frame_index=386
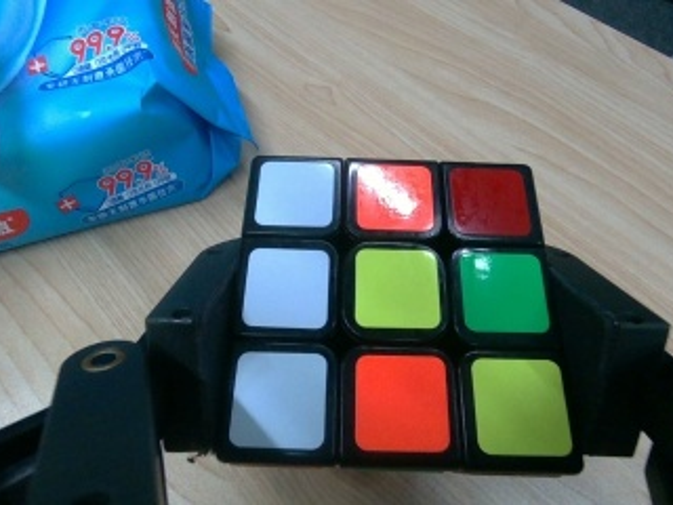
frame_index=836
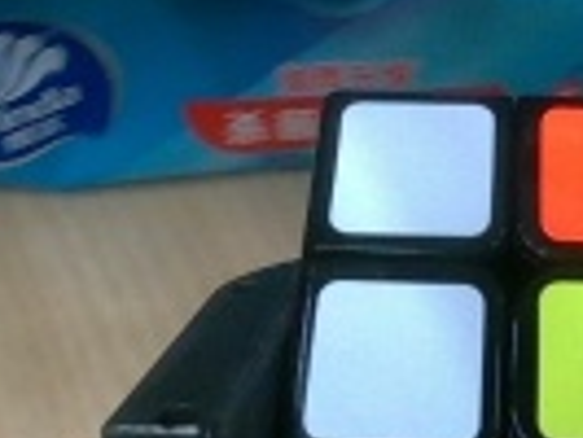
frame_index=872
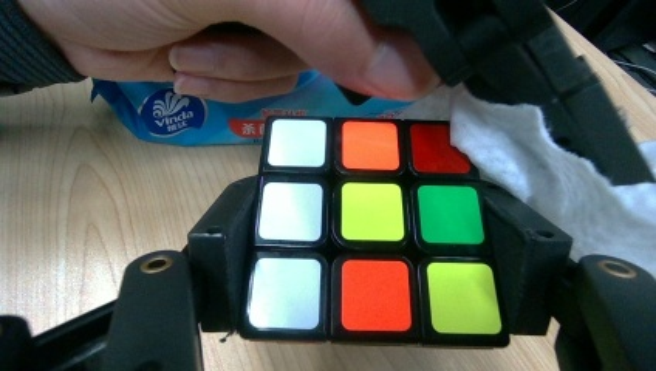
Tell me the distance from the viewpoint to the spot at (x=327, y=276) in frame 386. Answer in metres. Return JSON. {"value_m": 0.070}
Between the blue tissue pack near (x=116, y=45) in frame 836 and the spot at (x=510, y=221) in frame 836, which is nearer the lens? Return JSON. {"value": "spot at (x=510, y=221) in frame 836"}
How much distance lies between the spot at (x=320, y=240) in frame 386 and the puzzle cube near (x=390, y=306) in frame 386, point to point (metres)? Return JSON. {"value_m": 0.015}
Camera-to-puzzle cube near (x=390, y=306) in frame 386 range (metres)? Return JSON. {"value_m": 0.068}
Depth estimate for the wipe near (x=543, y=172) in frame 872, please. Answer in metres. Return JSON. {"value_m": 0.092}
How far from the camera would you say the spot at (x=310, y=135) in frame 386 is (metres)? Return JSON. {"value_m": 0.226}
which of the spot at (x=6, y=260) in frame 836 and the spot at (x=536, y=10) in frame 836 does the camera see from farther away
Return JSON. {"value": "spot at (x=6, y=260) in frame 836"}
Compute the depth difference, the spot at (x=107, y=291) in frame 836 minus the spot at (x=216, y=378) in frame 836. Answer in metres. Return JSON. {"value_m": 0.123}
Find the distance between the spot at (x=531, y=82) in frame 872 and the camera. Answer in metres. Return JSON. {"value_m": 0.072}
